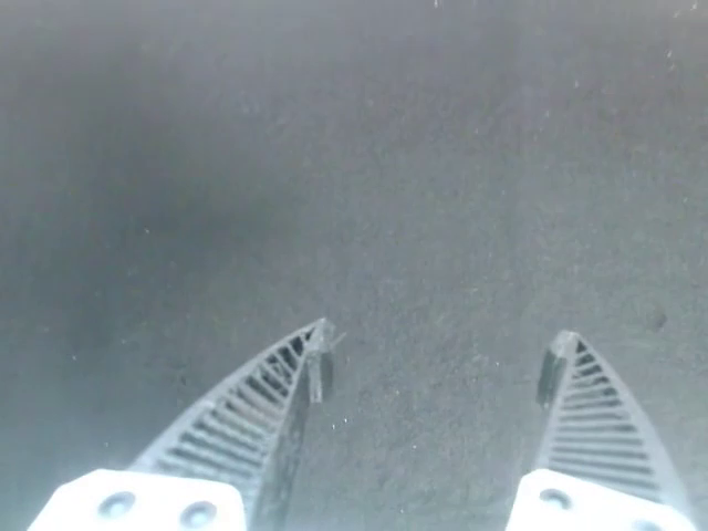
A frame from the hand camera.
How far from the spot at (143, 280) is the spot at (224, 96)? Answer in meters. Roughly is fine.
0.12 m.

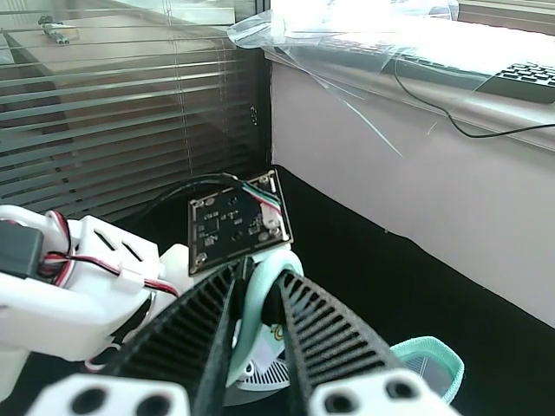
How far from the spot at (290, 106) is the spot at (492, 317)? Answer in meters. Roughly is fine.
0.50 m.

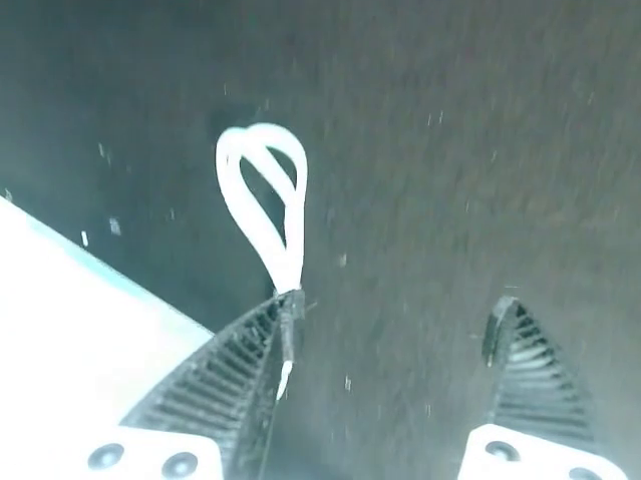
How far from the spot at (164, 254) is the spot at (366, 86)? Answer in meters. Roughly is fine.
0.16 m.

